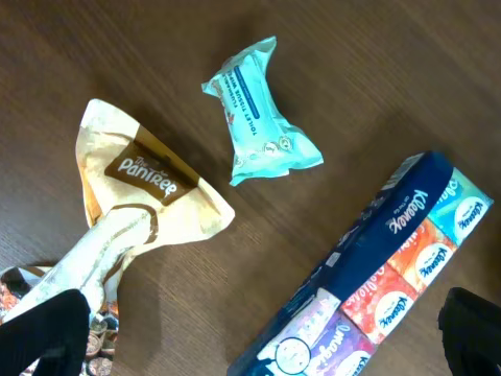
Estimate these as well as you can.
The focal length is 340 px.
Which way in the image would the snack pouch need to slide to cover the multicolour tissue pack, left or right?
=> Right
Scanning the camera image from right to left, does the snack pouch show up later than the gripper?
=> Yes
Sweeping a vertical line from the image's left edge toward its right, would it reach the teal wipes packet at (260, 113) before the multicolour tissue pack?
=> Yes
